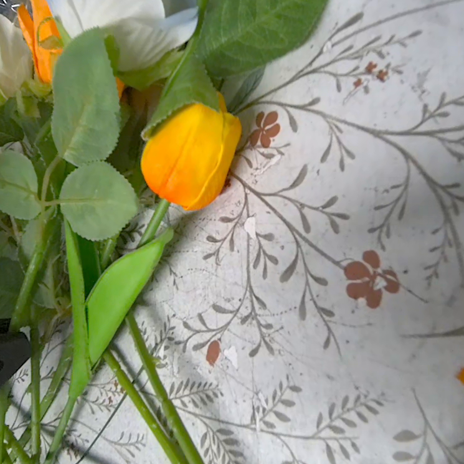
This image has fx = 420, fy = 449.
1. Edge to edge, how wide is the orange bud at <189, 152>? (in centimetres) Roughly is fine. Return JSON.
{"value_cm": 4}
